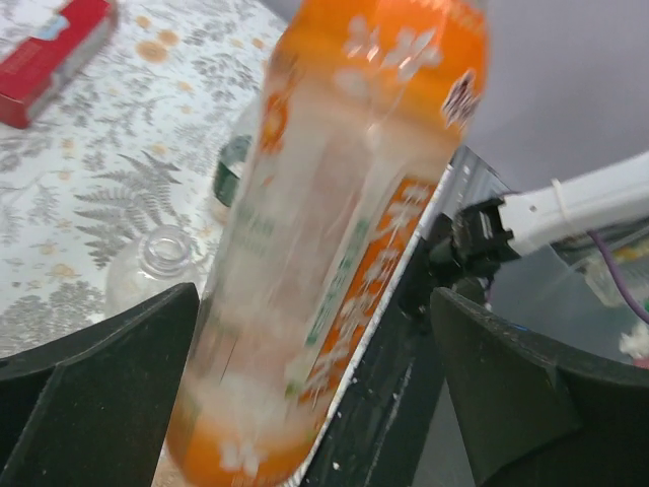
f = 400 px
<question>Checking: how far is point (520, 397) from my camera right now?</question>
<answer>Roughly 3.4 inches.</answer>
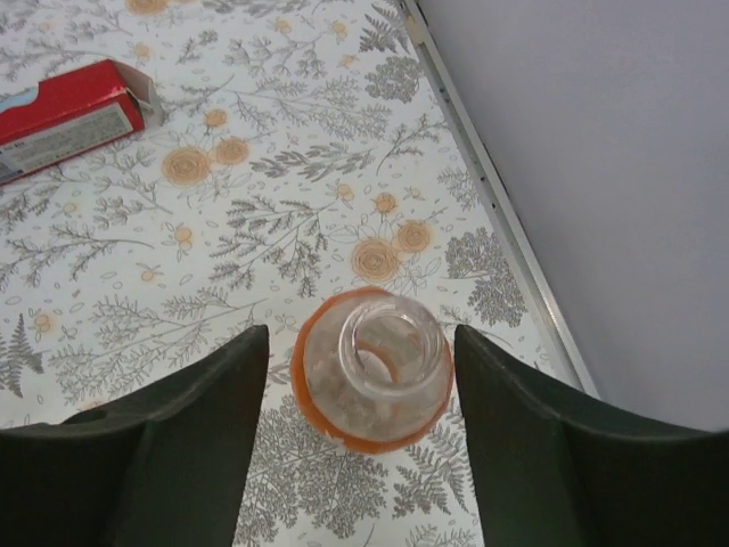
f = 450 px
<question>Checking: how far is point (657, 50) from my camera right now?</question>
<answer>Roughly 10.5 inches.</answer>
